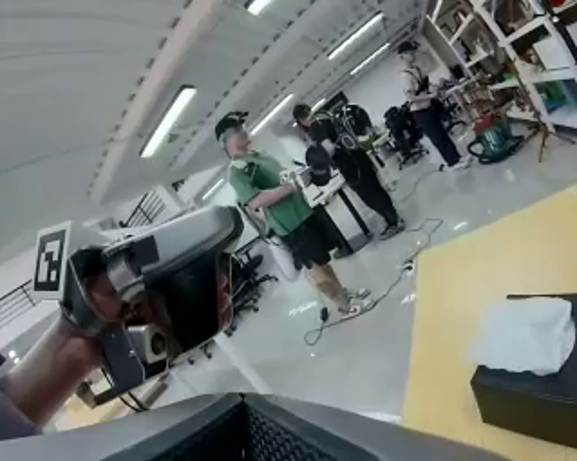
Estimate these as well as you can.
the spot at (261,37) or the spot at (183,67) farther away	the spot at (261,37)
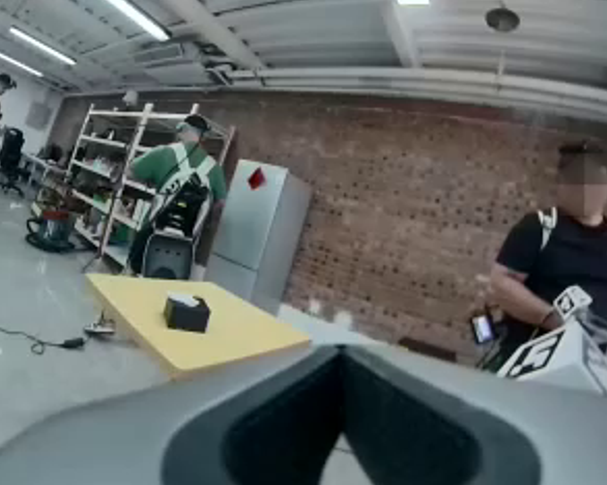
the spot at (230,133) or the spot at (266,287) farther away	the spot at (230,133)
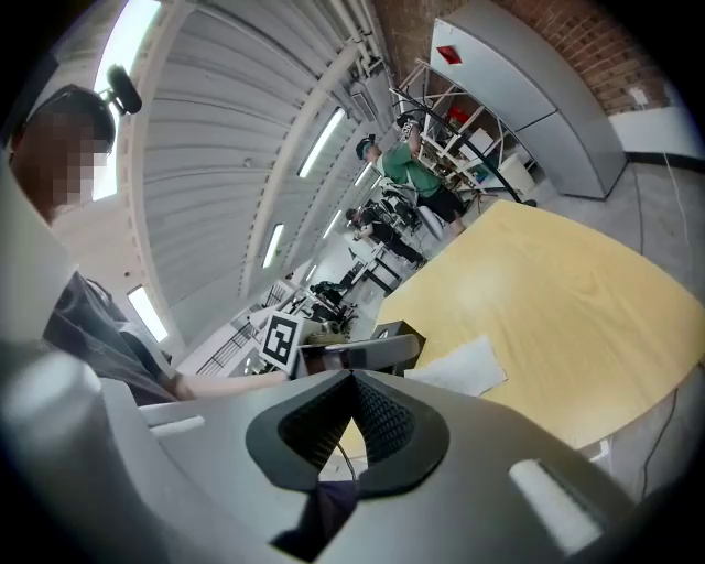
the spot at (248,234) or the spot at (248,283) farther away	the spot at (248,283)
